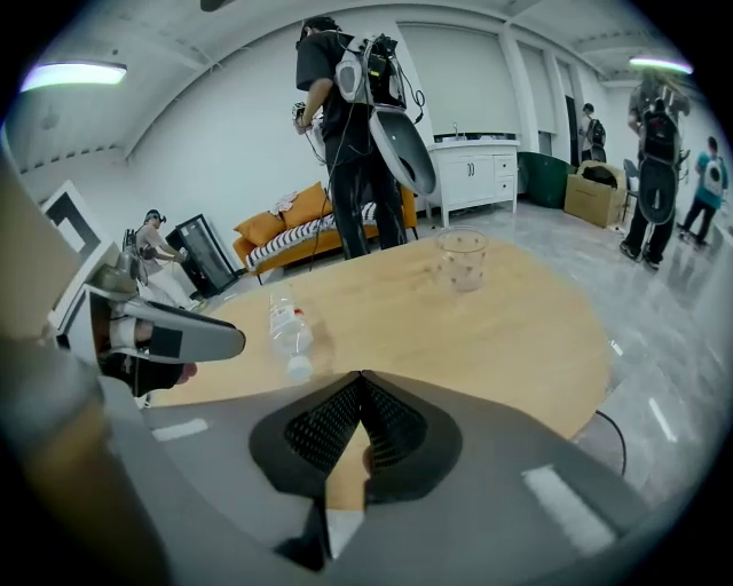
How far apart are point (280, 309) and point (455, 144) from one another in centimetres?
179.3

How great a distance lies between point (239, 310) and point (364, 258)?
1.309 feet

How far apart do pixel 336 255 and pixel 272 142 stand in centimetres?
143.1

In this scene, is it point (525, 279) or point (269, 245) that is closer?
point (525, 279)

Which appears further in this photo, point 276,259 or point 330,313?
point 276,259

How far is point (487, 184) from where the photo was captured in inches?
53.03

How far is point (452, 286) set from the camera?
28.2 cm

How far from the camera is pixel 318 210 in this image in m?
1.638

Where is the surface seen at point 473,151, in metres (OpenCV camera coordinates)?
(1.001, -1.239, 1.175)

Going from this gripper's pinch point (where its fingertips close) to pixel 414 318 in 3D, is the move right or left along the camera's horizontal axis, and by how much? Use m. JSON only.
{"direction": "right", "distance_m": 0.087}

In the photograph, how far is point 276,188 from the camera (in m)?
1.676

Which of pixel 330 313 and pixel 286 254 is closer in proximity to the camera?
pixel 330 313

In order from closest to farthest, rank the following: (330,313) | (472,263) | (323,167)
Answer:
(472,263) < (330,313) < (323,167)

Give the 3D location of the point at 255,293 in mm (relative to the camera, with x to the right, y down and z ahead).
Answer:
(-342, 18, 505)

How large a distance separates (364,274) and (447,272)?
19.1 cm

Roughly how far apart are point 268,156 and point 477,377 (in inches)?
90.60

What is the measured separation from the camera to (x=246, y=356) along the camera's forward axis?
296mm

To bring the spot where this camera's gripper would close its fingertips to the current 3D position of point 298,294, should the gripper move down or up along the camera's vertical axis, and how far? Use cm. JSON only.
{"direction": "up", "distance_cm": 3.6}

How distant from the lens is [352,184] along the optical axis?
773 mm

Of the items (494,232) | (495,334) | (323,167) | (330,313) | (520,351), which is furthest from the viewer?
(323,167)

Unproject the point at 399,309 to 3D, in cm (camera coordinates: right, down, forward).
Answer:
(6.1, 3.7, 29.0)

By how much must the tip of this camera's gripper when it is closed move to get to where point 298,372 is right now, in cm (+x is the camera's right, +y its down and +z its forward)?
(-7.7, 5.6, 9.8)

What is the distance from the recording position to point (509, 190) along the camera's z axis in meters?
1.364

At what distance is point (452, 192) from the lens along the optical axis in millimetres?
1407

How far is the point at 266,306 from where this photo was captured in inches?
16.74

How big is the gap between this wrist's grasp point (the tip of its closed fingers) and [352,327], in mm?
182

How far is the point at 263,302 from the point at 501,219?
2.114 metres
